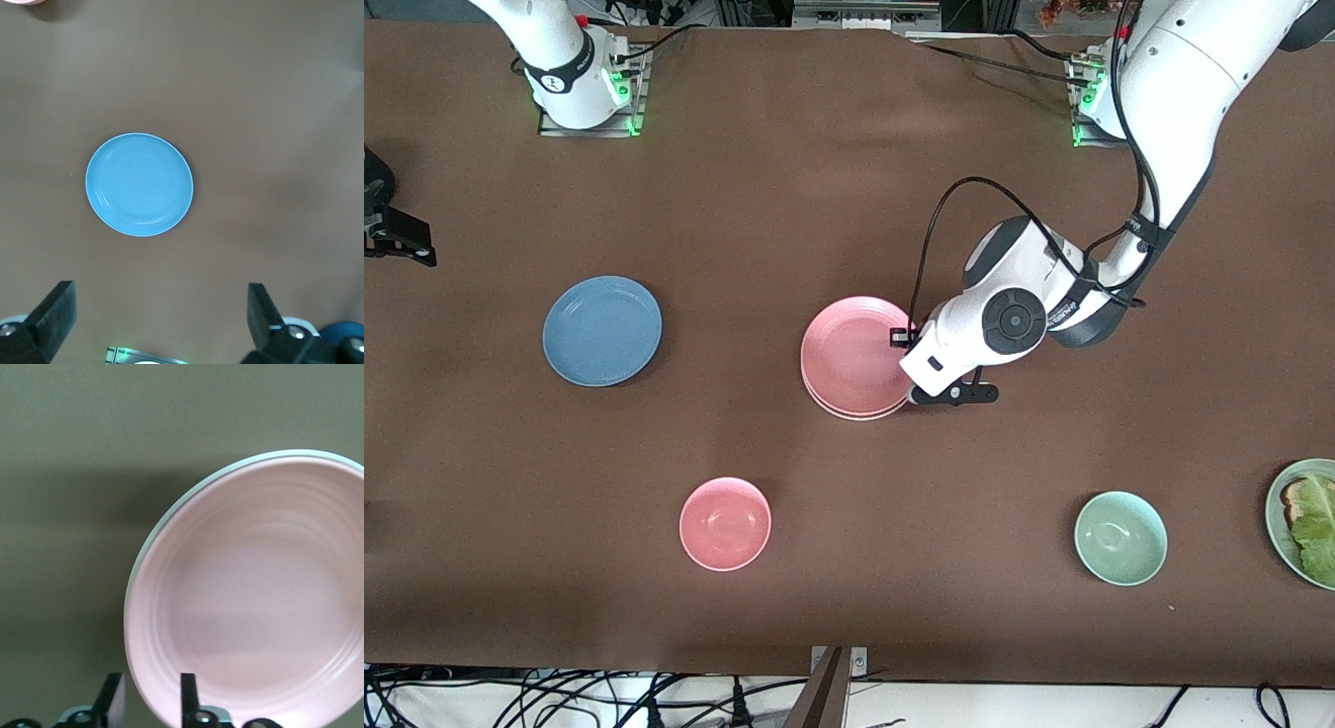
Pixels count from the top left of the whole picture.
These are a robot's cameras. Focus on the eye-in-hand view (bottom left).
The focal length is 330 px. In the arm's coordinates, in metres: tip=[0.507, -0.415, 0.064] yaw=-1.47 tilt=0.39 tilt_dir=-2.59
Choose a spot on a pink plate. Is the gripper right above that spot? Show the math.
Pink plate: at (278, 598)
Where the gripper would land: (141, 636)
Error right in the image ≈ 0.099 m
Error up in the image ≈ 0.007 m
Image right, in the arm's axes = (cos(yaw), sin(yaw)) = (cos(-1.47), sin(-1.47)) = (0.101, -0.995)
Image up, in the arm's axes = (-sin(yaw), cos(yaw)) = (0.995, 0.101)
Move = error right · image right + error up · image up = 0.099 · (0.101, -0.995) + 0.007 · (0.995, 0.101) = (0.017, -0.098) m
Target = tip + move = (0.507, -0.415) + (0.017, -0.098) = (0.524, -0.513) m
Length of the move = √(0.017² + (-0.098)²) = 0.099 m
Lined up (within 0.02 m)? 0.099 ≥ 0.02, so no
